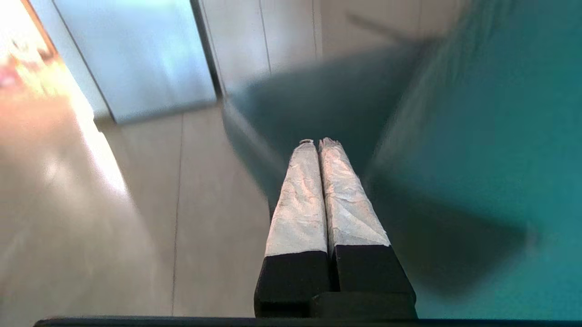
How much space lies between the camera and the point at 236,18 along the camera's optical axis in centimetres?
176.9

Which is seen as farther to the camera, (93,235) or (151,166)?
(151,166)

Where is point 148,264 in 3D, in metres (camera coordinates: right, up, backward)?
(-0.462, -0.318, -0.961)

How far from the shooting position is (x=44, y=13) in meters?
1.406

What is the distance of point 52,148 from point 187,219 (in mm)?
1127

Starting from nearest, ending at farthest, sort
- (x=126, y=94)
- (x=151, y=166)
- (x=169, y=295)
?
(x=169, y=295) → (x=151, y=166) → (x=126, y=94)

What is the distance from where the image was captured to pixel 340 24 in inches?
65.04

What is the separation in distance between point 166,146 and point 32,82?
6.900ft

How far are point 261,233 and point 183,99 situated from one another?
1205mm

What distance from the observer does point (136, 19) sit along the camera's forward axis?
5.048 ft

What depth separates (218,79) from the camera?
1.922 meters

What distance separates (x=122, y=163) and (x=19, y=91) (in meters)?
1.922

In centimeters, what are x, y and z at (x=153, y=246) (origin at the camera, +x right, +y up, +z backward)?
(-47.6, -27.6, -102.1)

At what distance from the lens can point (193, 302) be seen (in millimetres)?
840

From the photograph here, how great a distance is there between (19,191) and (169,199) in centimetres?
74.0

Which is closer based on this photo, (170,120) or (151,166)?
(151,166)

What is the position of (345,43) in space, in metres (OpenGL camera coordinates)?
(0.304, 0.688, -1.645)

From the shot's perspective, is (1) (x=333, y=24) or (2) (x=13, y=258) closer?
(2) (x=13, y=258)

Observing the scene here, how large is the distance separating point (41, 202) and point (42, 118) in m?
1.081

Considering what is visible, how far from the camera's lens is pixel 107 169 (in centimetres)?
143.5

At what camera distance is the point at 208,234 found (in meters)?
1.048

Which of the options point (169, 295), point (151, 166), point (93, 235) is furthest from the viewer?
point (151, 166)

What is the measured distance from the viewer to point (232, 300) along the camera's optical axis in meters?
0.836
